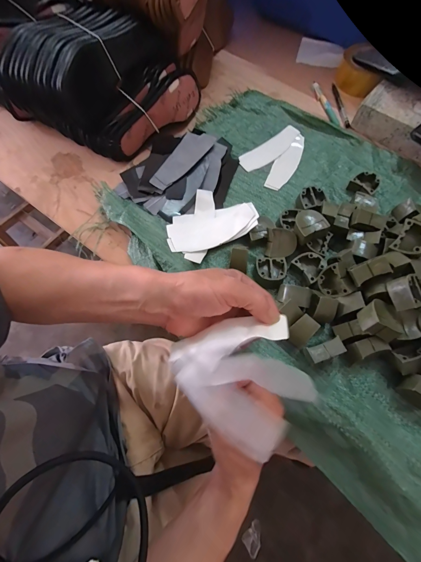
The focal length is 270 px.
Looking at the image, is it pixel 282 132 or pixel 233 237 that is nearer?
pixel 233 237

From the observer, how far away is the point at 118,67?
468 millimetres

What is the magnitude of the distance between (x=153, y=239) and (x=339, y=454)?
38.0cm

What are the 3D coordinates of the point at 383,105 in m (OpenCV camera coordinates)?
(0.311, -0.313, 0.487)

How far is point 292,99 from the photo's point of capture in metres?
0.575

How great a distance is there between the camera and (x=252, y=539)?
846 millimetres

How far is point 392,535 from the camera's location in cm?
32.0

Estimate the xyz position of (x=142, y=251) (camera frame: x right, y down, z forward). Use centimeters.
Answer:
(-10.5, -4.6, 42.1)

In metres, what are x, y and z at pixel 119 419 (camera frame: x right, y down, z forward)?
(-0.131, 0.199, 0.390)

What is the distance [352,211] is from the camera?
416 millimetres

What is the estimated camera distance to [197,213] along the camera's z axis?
455mm

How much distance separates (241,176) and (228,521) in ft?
1.589

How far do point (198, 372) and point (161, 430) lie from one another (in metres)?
0.241

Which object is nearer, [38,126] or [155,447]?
[155,447]

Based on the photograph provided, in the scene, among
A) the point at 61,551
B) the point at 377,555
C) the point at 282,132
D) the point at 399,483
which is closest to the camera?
the point at 61,551

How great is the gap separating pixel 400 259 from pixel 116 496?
470mm

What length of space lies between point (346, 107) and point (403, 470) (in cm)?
62.0

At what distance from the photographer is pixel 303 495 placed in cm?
88.2

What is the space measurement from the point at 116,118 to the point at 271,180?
30.0 cm

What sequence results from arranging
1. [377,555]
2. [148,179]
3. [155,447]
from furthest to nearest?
[377,555] → [148,179] → [155,447]

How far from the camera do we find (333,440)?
1.106 ft

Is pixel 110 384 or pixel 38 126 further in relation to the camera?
pixel 38 126

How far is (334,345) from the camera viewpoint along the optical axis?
33.7 centimetres
